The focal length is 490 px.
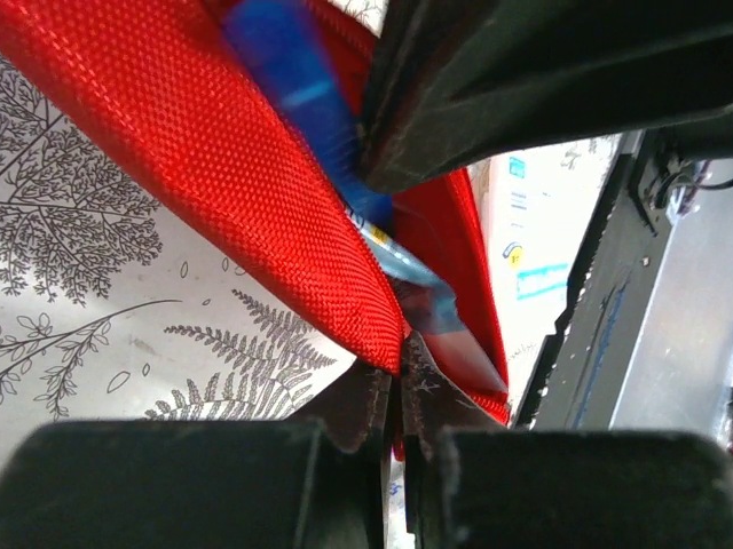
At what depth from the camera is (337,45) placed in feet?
0.330

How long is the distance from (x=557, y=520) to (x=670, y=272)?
551 mm

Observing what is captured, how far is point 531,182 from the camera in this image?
11.18 inches

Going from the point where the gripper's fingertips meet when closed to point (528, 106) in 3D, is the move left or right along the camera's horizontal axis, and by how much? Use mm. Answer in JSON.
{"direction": "right", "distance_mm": 20}

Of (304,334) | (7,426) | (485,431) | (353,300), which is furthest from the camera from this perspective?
(304,334)

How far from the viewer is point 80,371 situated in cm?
16.6

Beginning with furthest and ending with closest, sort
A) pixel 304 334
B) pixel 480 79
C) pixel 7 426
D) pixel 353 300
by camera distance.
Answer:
1. pixel 304 334
2. pixel 7 426
3. pixel 353 300
4. pixel 480 79

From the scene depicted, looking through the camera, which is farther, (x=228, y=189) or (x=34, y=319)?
(x=34, y=319)

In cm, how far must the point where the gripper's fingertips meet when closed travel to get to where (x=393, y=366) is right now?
3.9

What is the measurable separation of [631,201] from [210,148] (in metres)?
0.417

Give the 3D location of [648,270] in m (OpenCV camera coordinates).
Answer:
(0.268, -0.004, 0.446)

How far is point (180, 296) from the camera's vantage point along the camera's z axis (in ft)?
0.602

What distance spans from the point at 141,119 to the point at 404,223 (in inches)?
2.80

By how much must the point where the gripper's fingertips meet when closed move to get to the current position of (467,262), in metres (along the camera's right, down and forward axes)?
(0.019, -0.024, -0.013)

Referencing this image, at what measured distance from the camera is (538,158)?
31.7 cm

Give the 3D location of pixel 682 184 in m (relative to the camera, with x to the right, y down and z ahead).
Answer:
(0.324, -0.092, 0.479)

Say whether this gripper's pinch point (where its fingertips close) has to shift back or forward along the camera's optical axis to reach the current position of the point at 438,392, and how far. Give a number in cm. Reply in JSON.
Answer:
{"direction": "back", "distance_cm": 5.6}

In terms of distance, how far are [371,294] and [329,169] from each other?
0.093 ft

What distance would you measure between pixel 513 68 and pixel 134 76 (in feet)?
0.191

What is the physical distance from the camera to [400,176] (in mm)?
98

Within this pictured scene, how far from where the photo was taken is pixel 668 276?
485mm

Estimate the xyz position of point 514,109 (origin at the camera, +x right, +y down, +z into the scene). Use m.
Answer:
(0.027, -0.030, 0.086)

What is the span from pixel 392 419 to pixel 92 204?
0.405ft

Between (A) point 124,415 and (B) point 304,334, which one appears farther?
(B) point 304,334

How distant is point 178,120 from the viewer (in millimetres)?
82

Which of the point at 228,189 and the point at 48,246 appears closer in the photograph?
the point at 228,189

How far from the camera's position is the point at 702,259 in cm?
55.3
